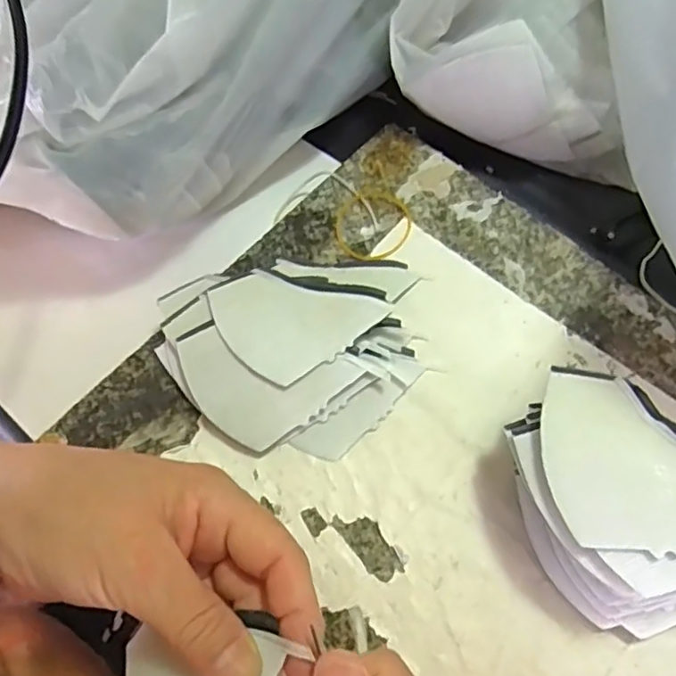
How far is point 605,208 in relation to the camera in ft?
1.255

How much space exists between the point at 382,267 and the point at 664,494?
0.595 feet

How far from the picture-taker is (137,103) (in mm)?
308

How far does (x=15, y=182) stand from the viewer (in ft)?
0.973

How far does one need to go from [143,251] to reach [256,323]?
0.123 m

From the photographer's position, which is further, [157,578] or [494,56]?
[494,56]

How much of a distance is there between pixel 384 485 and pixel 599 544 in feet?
0.342

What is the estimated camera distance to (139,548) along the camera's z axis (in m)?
0.213

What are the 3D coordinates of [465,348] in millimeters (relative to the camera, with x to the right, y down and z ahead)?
(69, 6, 329)

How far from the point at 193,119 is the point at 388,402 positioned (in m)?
0.182

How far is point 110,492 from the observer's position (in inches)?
8.65

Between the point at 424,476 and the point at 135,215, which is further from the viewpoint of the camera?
the point at 135,215

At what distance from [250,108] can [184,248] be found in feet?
0.332

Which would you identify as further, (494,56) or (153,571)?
(494,56)

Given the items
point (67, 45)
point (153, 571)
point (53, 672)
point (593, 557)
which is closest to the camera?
point (153, 571)

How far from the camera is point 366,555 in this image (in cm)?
29.2

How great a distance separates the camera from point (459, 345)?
33.0 cm

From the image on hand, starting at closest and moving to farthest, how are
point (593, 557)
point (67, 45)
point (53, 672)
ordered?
1. point (593, 557)
2. point (67, 45)
3. point (53, 672)

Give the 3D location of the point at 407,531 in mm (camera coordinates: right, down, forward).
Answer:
(33, 93, 293)

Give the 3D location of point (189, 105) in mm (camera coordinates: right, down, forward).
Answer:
(-79, -124, 327)

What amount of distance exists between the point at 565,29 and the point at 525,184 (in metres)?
0.096

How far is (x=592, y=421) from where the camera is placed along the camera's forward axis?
0.812ft

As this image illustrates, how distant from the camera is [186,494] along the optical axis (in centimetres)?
22.9
